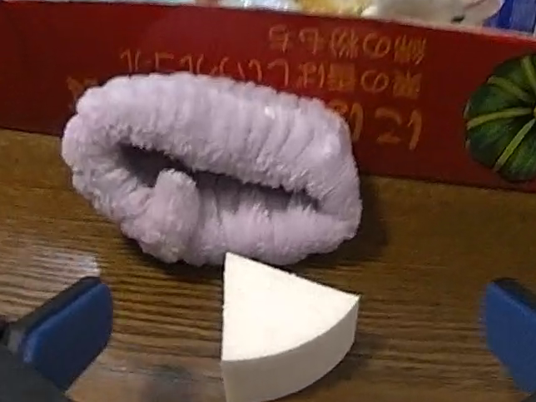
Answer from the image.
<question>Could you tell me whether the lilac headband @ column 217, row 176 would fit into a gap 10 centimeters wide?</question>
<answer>Yes.</answer>
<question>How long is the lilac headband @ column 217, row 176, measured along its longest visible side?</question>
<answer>9.5 centimeters.</answer>
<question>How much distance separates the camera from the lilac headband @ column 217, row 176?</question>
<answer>20.8 centimeters.</answer>
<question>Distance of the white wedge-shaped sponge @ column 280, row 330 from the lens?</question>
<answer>15.7 centimeters.</answer>
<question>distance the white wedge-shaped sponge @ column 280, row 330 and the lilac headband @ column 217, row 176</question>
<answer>6.8 centimeters.</answer>
